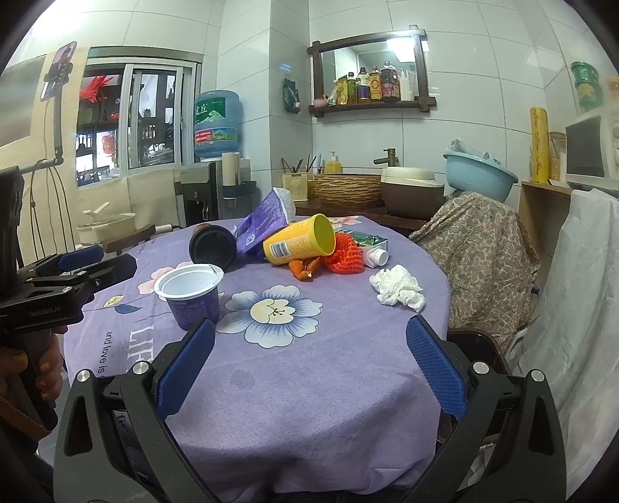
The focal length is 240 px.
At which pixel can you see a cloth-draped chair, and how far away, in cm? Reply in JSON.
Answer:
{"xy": [483, 252], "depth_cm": 69.1}

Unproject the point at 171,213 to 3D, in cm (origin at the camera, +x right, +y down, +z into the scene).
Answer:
(-83.1, -22.0, 125.3)

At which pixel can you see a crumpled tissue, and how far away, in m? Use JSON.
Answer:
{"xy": [398, 288], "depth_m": 0.298}

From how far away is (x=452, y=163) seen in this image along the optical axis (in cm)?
80.5

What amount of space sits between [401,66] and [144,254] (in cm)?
152.1

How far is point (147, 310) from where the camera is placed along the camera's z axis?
29.7 centimetres

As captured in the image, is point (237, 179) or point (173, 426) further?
point (237, 179)

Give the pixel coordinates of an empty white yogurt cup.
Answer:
[190,290]

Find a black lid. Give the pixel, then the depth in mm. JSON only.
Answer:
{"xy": [212, 246], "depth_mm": 399}

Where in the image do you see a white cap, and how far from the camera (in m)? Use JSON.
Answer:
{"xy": [382, 257], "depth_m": 0.406}

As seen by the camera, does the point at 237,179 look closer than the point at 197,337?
No

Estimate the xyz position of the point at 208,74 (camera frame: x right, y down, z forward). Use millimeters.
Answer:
(-693, -1203, 1191)

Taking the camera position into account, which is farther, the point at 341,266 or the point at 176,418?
the point at 341,266

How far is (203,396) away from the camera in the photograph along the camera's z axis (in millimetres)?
174

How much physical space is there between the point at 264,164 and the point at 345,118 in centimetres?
58.2

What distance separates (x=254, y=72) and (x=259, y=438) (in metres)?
1.523

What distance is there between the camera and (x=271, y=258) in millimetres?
430

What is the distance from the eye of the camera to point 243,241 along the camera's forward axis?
471mm

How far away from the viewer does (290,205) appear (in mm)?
441

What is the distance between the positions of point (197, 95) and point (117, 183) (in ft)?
2.502

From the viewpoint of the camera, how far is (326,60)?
4.028 feet

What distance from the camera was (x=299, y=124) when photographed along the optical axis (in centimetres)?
132.6

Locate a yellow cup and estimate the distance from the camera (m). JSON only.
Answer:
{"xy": [300, 240], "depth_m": 0.386}
